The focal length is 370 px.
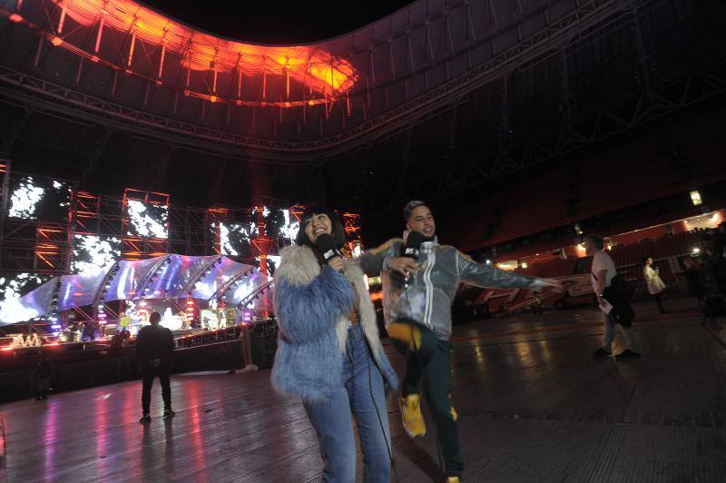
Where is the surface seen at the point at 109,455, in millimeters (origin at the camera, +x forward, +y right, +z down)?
(3760, -2610, 2199)

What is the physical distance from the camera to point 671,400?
2959mm

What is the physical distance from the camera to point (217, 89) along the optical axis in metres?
25.3

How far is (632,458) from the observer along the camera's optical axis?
2127mm

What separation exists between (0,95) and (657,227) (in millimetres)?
33359

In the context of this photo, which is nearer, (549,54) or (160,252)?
(549,54)

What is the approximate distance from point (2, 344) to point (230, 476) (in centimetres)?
1741

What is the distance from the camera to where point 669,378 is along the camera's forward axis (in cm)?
361

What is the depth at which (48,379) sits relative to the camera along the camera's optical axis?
11242 mm

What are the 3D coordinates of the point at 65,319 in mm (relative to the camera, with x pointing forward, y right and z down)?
(18297, -14882, 3885)

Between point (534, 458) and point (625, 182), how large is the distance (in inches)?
973

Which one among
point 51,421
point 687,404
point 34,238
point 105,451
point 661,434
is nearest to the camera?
point 661,434

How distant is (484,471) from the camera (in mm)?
2244

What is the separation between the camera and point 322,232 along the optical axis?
1.84 meters

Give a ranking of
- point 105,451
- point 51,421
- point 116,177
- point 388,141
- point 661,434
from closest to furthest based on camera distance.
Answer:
1. point 661,434
2. point 105,451
3. point 51,421
4. point 116,177
5. point 388,141

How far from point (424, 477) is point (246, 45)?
27.1m

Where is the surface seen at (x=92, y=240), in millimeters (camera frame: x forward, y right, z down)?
(20594, -15267, -77)

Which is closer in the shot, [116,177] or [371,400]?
[371,400]

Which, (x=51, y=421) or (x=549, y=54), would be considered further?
(x=549, y=54)

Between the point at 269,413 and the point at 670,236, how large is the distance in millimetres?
22062

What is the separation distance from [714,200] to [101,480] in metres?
25.2

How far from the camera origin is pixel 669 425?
249 cm

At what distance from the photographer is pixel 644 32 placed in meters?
21.0
